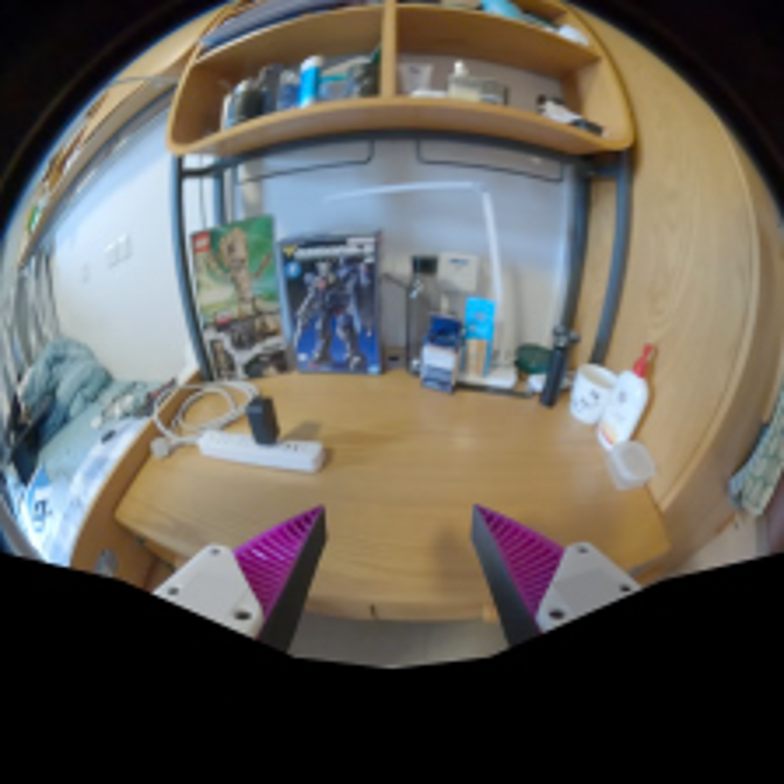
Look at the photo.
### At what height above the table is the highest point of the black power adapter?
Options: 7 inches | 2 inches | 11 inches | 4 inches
4 inches

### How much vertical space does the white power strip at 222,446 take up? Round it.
1 inch

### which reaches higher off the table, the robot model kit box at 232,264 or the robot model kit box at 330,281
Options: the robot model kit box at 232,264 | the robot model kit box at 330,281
the robot model kit box at 232,264

